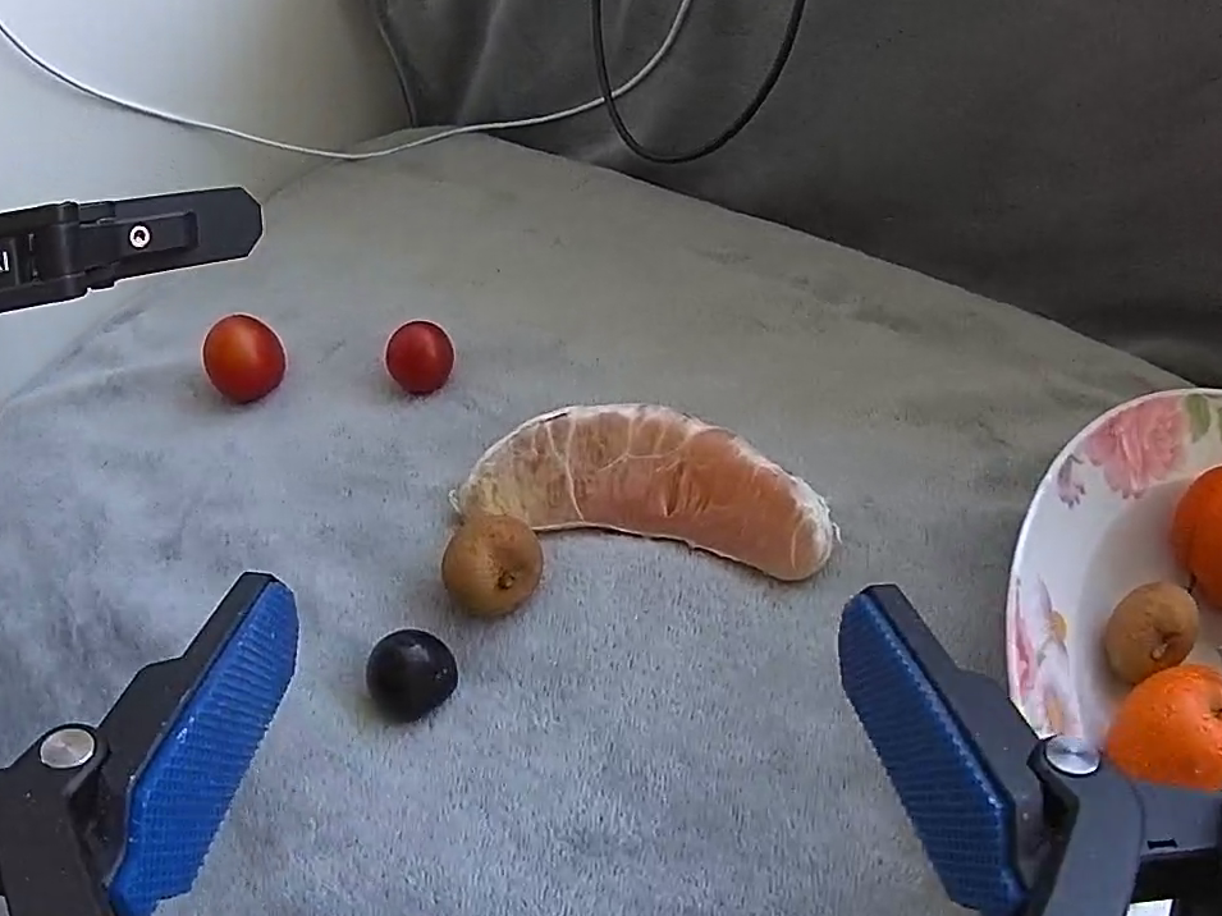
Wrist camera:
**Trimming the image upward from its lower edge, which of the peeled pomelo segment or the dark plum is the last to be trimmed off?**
The peeled pomelo segment.

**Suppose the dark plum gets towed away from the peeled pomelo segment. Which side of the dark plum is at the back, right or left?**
Right.

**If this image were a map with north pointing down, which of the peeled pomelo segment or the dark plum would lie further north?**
The dark plum.

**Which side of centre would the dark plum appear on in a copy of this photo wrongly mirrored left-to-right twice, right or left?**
Left.

